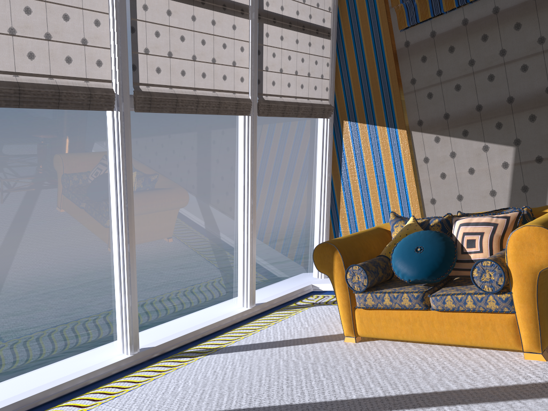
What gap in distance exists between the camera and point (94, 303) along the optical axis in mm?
24698

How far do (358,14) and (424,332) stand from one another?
3.98 m

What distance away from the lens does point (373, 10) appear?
18.2 ft

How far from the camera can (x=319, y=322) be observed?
14.8 feet

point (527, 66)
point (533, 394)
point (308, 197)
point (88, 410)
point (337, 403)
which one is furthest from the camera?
point (308, 197)

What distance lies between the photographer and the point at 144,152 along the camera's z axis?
26695 millimetres

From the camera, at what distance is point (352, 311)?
373cm

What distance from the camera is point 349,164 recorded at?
237 inches

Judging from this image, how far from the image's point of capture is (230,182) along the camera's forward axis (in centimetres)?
2908

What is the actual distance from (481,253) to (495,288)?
0.38m

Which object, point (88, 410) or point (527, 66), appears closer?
point (88, 410)

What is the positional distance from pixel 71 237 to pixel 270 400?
2367 cm

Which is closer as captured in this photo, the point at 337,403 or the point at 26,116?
the point at 337,403

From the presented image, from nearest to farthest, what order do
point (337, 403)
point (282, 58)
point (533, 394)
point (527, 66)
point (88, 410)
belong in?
point (533, 394) < point (337, 403) < point (88, 410) < point (527, 66) < point (282, 58)

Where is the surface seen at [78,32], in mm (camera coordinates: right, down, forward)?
(-1524, -1318, 3523)

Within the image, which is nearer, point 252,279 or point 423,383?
point 423,383

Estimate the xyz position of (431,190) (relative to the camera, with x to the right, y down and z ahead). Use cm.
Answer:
(168, -23, 540)

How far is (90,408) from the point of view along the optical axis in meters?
3.33

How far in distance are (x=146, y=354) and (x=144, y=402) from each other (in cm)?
108

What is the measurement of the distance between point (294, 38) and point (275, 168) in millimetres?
25229

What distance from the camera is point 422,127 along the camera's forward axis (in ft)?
17.6

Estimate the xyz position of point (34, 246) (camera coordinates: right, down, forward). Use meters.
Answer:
(-12.08, 1.76, 22.97)

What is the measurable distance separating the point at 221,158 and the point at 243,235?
24124 millimetres
